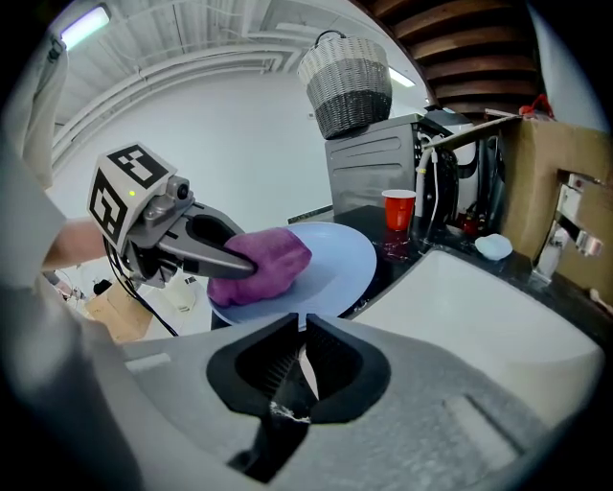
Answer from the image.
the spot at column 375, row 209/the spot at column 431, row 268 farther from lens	spot at column 375, row 209
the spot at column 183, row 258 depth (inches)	5
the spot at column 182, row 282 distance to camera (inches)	56
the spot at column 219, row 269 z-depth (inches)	5
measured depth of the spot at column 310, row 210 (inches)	89
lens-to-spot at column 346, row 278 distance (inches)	8
